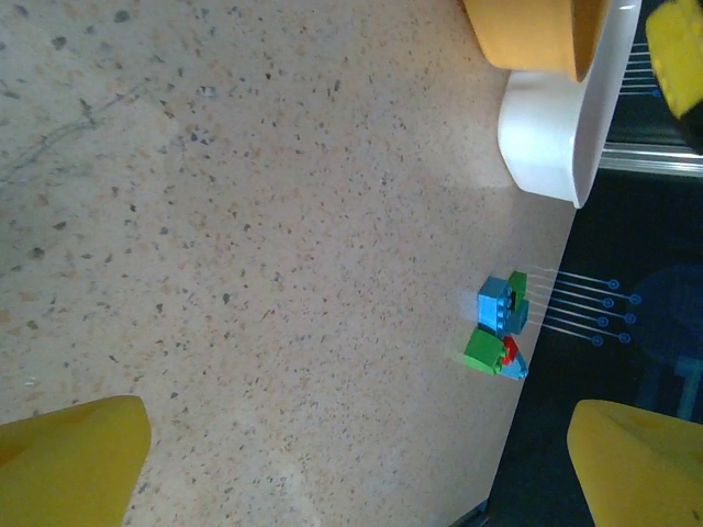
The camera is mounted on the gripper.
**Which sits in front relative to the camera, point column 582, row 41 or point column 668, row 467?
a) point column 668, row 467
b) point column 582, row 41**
a)

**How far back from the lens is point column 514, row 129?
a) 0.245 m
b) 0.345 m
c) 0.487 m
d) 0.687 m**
b)

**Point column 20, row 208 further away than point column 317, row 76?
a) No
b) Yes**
a)

